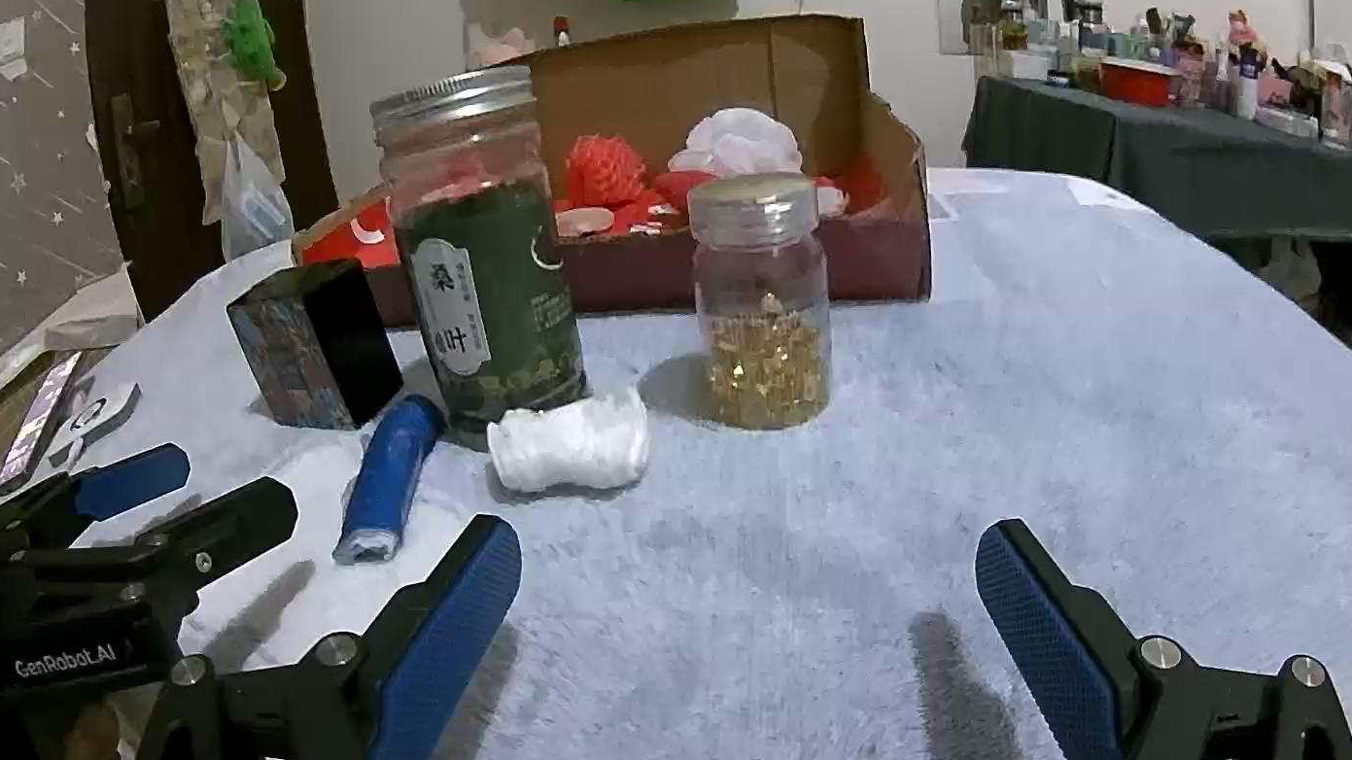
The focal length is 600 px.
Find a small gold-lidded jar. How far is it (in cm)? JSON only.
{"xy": [762, 301], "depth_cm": 18.0}
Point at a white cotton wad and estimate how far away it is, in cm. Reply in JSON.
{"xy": [595, 441], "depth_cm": 17.2}
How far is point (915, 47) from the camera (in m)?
1.259
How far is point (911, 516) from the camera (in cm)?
15.5
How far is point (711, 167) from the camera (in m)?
0.410
